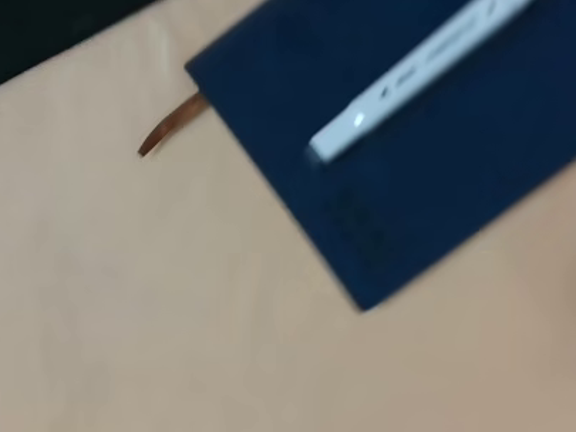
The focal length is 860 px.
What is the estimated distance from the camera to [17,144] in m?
0.459

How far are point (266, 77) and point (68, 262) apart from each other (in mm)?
139

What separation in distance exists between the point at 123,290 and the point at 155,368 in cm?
4.3

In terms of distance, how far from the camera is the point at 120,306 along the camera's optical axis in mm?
441

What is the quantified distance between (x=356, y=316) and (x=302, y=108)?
0.104m

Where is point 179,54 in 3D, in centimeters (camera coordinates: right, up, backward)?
(-5.6, 8.3, -44.8)

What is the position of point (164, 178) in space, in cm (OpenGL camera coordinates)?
(-6.3, 1.9, -44.3)

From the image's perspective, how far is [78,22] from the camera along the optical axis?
45.8 cm

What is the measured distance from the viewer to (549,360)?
0.403 meters

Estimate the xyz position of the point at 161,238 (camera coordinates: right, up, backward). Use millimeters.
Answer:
(-64, -11, -441)

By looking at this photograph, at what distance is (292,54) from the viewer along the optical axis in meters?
0.424

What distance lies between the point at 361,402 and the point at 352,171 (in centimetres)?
11.2

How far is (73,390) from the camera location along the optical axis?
0.440 meters

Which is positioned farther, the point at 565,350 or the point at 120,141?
the point at 120,141

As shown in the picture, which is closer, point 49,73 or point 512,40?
point 512,40

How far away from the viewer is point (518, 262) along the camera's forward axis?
409 mm

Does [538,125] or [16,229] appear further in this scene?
[16,229]

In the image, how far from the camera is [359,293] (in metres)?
0.408

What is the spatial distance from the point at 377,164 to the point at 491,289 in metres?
0.080

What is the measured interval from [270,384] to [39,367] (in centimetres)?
12.1

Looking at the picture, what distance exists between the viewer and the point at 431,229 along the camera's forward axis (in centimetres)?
40.5
